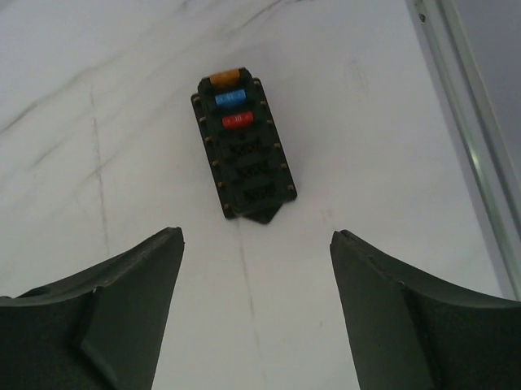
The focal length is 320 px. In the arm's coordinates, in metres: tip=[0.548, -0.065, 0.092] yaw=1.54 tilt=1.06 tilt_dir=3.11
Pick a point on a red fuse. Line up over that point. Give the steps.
Red fuse: at (232, 122)
Going straight down, the gripper lands at: (253, 242)
Gap right in the image ≈ -0.013 m
Gap up in the image ≈ 0.073 m
Image right, in the arm's axes = (cos(yaw), sin(yaw)) = (cos(1.54), sin(1.54)) = (0.031, 1.000)
Image up, in the arm's axes = (-sin(yaw), cos(yaw)) = (-1.000, 0.031)
Move = gap right × image right + gap up × image up = -0.013 × (0.031, 1.000) + 0.073 × (-1.000, 0.031) = (-0.073, -0.011) m
Goal = tip + move = (0.548, -0.065) + (-0.073, -0.011) = (0.475, -0.076) m
Distance to move = √((-0.073)² + (-0.011)²) = 0.074 m
Lined up to begin with (within 0.02 m)? 0.074 ≥ 0.02, so no
